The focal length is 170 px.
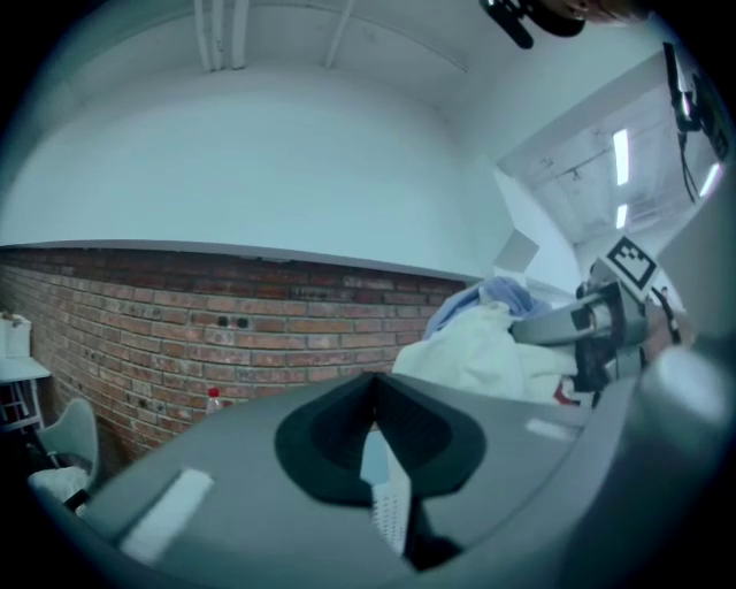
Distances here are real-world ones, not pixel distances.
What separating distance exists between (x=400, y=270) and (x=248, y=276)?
58.2 cm

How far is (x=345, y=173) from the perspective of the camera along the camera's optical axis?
0.621 m

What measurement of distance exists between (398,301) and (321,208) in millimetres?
490

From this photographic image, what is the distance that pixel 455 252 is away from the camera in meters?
0.771

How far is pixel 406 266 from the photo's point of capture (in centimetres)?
65.8

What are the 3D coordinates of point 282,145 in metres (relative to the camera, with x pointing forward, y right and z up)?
(0.541, -0.352, 0.570)

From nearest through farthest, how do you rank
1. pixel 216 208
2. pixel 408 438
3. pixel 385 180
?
1. pixel 408 438
2. pixel 216 208
3. pixel 385 180

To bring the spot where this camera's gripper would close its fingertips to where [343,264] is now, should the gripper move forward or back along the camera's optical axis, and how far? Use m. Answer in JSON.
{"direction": "forward", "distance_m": 0.520}

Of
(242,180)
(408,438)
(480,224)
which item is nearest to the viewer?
(408,438)

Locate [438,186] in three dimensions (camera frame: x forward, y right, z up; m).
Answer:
(0.835, 0.378, 0.545)

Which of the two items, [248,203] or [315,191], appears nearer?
[248,203]

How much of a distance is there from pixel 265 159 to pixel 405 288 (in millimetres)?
790

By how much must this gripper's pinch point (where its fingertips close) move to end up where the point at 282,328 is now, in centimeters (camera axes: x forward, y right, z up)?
(45.1, -31.4, -9.4)

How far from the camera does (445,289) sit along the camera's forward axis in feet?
2.892

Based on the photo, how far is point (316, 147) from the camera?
0.596m

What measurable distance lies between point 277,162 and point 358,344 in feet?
2.505

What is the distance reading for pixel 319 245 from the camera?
1.732 ft

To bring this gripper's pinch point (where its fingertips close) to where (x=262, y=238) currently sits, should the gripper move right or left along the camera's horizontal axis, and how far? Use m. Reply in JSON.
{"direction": "left", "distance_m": 0.329}

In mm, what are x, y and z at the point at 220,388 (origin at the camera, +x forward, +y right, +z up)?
(432, -510, -349)

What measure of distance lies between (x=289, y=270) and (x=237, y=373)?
1.343 feet

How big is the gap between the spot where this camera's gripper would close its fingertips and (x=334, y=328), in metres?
0.550

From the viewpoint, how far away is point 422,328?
2.559 ft

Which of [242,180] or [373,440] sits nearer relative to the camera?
[242,180]

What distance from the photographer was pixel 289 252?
0.511 metres

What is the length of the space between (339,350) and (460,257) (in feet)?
2.267

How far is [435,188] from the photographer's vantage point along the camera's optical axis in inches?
32.24
